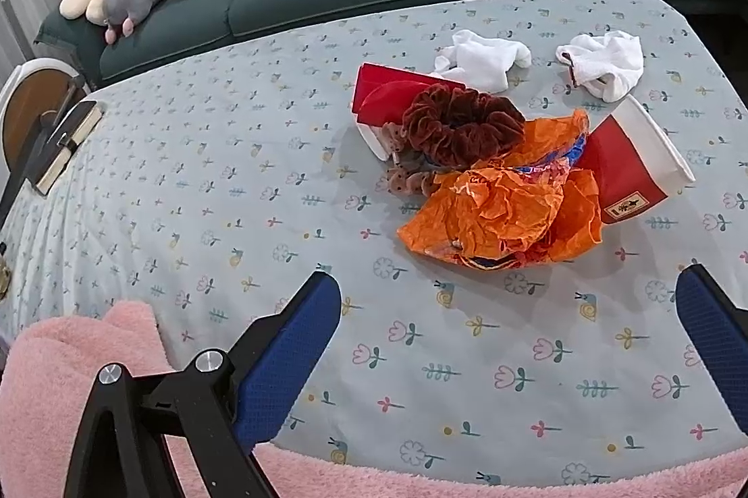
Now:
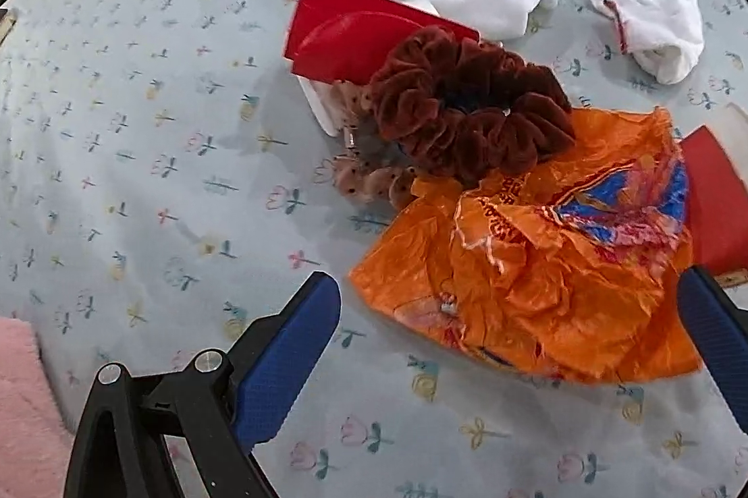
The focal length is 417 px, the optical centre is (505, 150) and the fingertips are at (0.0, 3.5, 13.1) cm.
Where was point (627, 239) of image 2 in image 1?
[538, 170]
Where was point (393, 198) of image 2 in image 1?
[424, 189]
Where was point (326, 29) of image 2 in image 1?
[376, 93]
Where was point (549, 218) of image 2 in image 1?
[499, 168]
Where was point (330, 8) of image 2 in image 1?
[377, 80]
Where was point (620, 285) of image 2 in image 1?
[535, 194]
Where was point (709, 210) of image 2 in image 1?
[612, 165]
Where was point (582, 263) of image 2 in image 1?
[514, 185]
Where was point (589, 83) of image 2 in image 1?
[553, 110]
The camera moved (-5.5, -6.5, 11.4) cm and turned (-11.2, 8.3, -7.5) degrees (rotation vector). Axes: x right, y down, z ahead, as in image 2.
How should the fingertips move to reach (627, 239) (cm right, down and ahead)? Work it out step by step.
In image 1: (538, 170)
Lens distortion: small
With the camera's turn undone = (538, 170) rotated by (11.2, -8.3, 7.5) degrees = (480, 88)
Disparity in y = 88 - 239 = -151 px
Pixels from centre = 88 - 150 = -62 px
Depth = (focal length × move down - pixels from centre × move ahead) / disparity = (417 × (-6.5) - (-62) × 11.4) / (-151) = (-2710.5 - (-706.8)) / (-151) = -2003.7 / (-151) = 13.3 cm
Right of the camera ≈ 4.1 cm
Down from the camera ≈ 3.0 cm
From the fingertips = (right, down, depth) - fingertips = (4.1, 3.0, 13.3) - (0.0, 3.5, 13.1) = (4.1, -0.5, 0.2) cm
Between the fingers? maybe
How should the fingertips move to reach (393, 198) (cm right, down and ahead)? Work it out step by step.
In image 1: (424, 189)
Lens distortion: small
With the camera's turn undone = (424, 189) rotated by (11.2, -8.3, 7.5) degrees = (359, 92)
Disparity in y = 92 - 198 = -106 px
Pixels from centre = 92 - 150 = -58 px
Depth = (focal length × move down - pixels from centre × move ahead) / disparity = (417 × (-6.5) - (-58) × 11.4) / (-106) = (-2710.5 - (-661.2)) / (-106) = -2049.3 / (-106) = 19.3 cm
Right of the camera = (x - centre x) × depth / focal length = (393 - 505) × 19.3 / 417 = -5.2 cm
Down from the camera = (y - centre y) × depth / focal length = (198 - 150) × 19.3 / 417 = 2.2 cm
From the fingertips = (right, down, depth) - fingertips = (-5.2, 2.2, 19.3) - (0.0, 3.5, 13.1) = (-5.2, -1.3, 6.2) cm
Between the fingers? no
